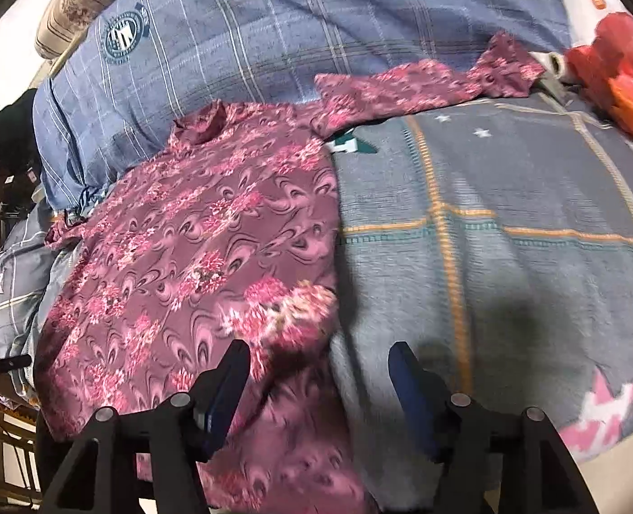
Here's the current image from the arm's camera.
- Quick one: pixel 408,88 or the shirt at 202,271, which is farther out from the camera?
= pixel 408,88
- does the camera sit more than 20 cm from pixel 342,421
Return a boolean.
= false
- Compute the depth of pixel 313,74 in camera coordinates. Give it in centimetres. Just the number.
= 36.2
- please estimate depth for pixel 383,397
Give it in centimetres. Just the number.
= 12.1
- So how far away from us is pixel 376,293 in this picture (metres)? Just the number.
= 0.153
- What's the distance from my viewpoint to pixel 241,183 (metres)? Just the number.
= 0.246
